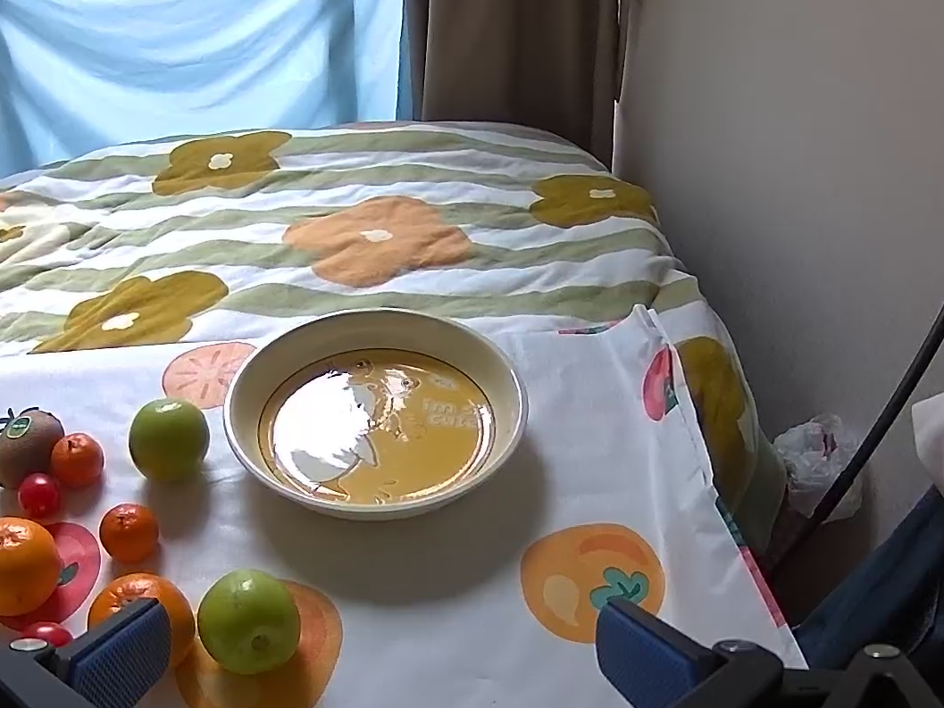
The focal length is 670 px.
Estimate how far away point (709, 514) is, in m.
0.334
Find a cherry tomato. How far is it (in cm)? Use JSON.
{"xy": [38, 492], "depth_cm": 40.2}
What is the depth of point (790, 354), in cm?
89.6
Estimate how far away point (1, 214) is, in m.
1.135
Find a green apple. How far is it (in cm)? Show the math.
Location: (246, 621)
Edge pixels: (213, 585), (287, 660)
Size in the image = √((287 - 213)² + (660 - 585)²) = 105 px
Real size ≈ 5.3 cm
Distance from the camera = focal length · real size / size in the image = 670 · 5.3 / 105 = 33.8 cm
